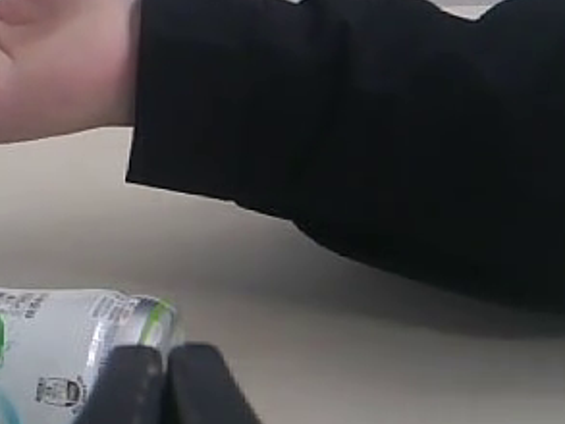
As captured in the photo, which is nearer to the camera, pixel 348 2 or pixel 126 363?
pixel 126 363

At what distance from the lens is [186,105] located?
0.34 metres

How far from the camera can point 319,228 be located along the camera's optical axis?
1.228 ft

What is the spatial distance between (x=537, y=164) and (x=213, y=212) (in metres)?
0.18

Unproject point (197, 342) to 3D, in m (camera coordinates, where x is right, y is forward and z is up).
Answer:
(-0.036, 0.402, -0.055)

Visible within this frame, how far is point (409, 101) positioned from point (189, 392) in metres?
0.25

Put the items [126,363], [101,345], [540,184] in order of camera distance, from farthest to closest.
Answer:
1. [540,184]
2. [101,345]
3. [126,363]

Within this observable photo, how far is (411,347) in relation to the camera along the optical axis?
1.345ft

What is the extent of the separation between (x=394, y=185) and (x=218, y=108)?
0.228 ft

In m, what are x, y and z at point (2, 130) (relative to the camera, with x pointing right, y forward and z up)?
(-0.104, 0.345, 0.030)

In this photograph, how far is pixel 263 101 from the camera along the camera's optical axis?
0.34 meters

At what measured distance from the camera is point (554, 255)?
0.37 meters

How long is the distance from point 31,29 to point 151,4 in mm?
47

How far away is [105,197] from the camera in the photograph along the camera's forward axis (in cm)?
48.0

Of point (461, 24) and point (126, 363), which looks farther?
point (461, 24)

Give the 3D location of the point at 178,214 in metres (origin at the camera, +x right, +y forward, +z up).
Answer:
(-0.052, 0.472, -0.002)

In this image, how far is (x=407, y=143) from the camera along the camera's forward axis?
347mm

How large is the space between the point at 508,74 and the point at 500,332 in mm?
126

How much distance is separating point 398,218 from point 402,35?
0.07 m

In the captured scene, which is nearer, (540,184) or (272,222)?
(540,184)

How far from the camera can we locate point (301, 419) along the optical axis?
373 millimetres

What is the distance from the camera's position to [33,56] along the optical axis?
33.9 cm

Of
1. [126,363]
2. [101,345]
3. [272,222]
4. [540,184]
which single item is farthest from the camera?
[272,222]
